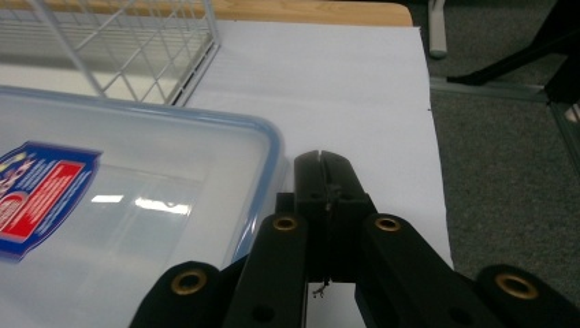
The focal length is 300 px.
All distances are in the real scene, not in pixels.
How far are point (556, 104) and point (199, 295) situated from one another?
147.9 centimetres

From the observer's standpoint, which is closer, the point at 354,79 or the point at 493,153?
the point at 354,79

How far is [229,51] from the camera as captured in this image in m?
0.302

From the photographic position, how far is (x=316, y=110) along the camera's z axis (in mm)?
246

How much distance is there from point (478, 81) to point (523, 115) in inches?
8.06

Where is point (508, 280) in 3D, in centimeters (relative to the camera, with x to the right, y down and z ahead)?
(4.2, 2.2, 5.6)

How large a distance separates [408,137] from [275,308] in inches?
7.97

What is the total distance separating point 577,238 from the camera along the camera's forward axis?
0.806 meters

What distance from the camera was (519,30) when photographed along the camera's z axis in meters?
1.405

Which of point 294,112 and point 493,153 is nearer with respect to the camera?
point 294,112

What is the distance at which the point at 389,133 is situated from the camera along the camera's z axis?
227 millimetres

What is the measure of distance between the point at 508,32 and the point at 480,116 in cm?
64.7

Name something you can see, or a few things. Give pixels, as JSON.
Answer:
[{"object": "container", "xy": [137, 205]}, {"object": "label", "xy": [41, 190]}]

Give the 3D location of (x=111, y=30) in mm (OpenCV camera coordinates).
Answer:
(-189, -142, 314)

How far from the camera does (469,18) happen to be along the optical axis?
4.900 feet

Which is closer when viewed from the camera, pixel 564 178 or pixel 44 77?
pixel 44 77

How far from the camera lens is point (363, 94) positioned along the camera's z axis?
0.837ft

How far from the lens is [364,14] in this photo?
1.215ft
